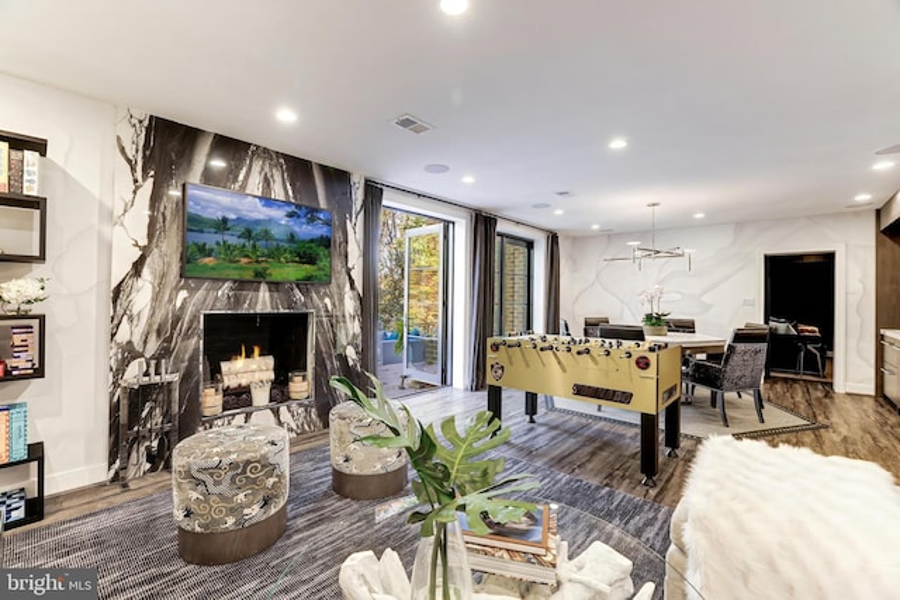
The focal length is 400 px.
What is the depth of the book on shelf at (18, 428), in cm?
228.5
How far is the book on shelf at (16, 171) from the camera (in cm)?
236.9
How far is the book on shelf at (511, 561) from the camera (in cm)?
114.2
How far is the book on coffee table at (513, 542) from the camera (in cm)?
120.1
